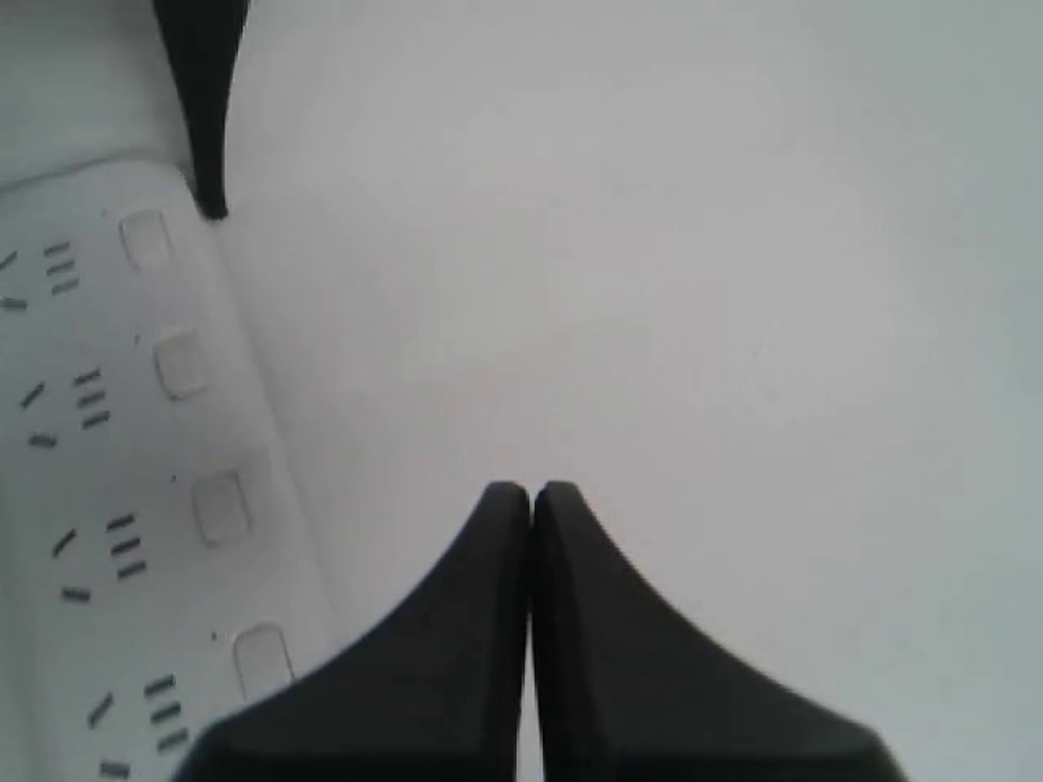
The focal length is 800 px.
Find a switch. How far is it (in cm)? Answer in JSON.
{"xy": [142, 228], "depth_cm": 24.5}
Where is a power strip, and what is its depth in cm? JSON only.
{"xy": [157, 557], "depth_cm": 21.4}
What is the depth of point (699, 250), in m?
0.29
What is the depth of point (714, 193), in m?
0.30
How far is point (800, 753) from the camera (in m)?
0.05
